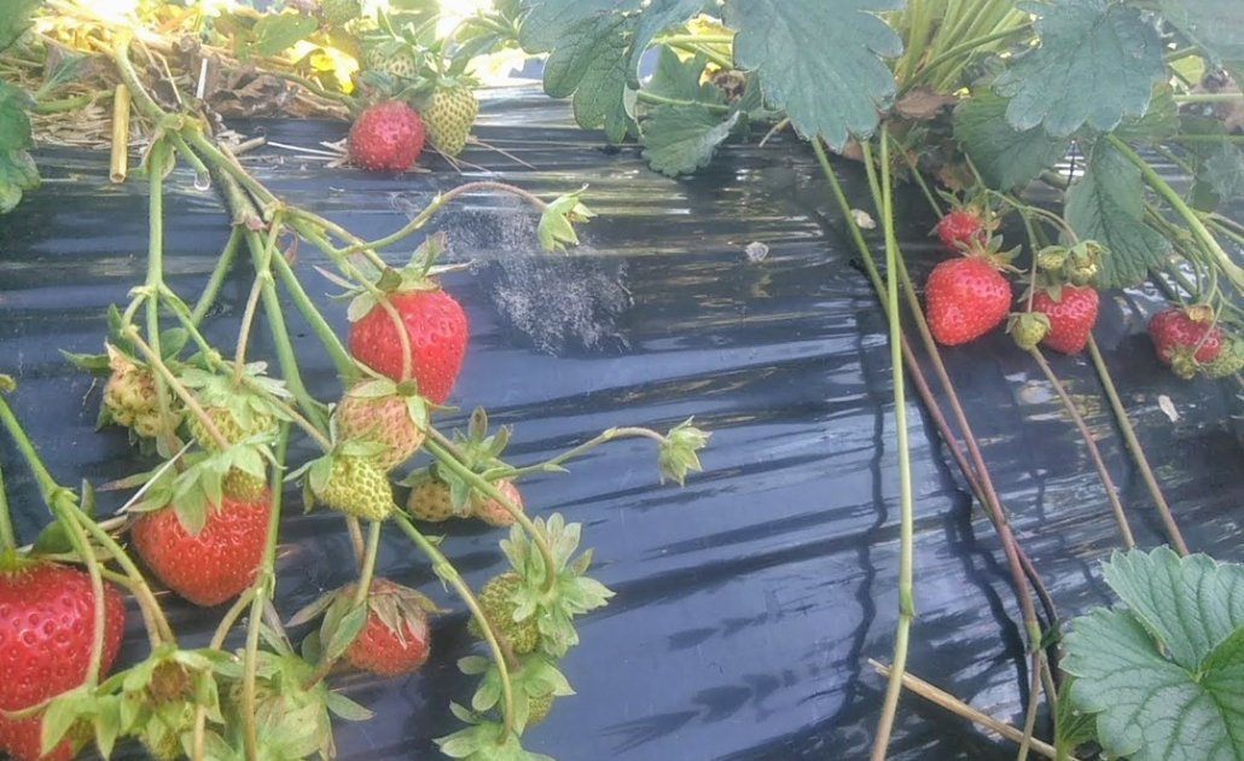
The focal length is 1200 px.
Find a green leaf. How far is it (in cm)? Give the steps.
Location: (1115, 218)
Endpoints: (1093, 145), (1134, 284)
Apparent span = sqrt((1134 - 1093)^2 + (284 - 145)^2) = 145 px
True span ≈ 6.2 cm
Depth = focal length * true span / apparent span = 1200 * 6.2 / 145 = 51.3 cm
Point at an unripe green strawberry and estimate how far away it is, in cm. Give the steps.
Location: (381, 424)
Endpoints: (342, 398), (417, 449)
Apparent span = sqrt((417 - 342)^2 + (449 - 398)^2) = 91 px
True span ≈ 2.3 cm
Depth = focal length * true span / apparent span = 1200 * 2.3 / 91 = 30.3 cm
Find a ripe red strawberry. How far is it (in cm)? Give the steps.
Location: (207, 549)
Endpoints: (143, 559), (266, 538)
Apparent span = sqrt((266 - 143)^2 + (559 - 538)^2) = 125 px
True span ≈ 3.2 cm
Depth = focal length * true span / apparent span = 1200 * 3.2 / 125 = 30.7 cm
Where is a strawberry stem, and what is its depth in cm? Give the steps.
Location: (157, 279)
Endpoints: (155, 144), (167, 451)
Apparent span = sqrt((167 - 155)^2 + (451 - 144)^2) = 307 px
True span ≈ 8.3 cm
Depth = focal length * true span / apparent span = 1200 * 8.3 / 307 = 32.4 cm
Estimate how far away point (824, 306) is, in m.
0.496
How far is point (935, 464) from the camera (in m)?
0.462
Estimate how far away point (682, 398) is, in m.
0.438
